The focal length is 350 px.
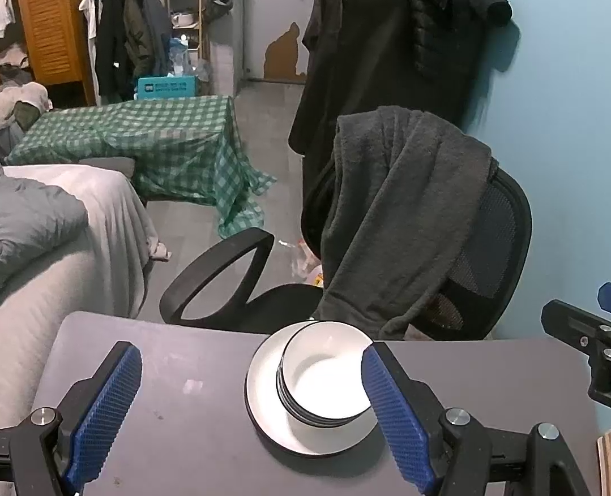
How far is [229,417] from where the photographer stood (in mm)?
377

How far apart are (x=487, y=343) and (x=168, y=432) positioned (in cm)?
48.9

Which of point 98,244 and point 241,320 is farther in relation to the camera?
point 98,244

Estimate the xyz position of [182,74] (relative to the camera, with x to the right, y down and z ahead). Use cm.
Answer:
(-64.1, -96.0, 164.7)

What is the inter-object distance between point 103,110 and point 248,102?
1154 millimetres

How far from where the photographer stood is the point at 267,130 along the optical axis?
6.946 ft

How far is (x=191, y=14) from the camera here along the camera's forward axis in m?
1.610

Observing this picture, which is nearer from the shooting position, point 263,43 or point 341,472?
point 341,472

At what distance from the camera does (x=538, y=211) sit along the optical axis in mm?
691

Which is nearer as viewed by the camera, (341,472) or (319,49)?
(341,472)

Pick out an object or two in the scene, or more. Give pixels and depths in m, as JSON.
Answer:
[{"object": "white plate", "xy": [269, 415], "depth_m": 0.345}, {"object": "grey bench", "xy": [195, 494], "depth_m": 0.305}]

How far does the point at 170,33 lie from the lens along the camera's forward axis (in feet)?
5.029

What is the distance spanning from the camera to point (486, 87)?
33.35 inches

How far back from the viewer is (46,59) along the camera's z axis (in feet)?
4.632

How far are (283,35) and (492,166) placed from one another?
242.9cm

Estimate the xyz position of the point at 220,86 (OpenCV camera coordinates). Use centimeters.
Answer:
(-55.8, -113.2, 219.4)

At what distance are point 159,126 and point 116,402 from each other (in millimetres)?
1517

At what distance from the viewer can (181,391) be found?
0.386 metres
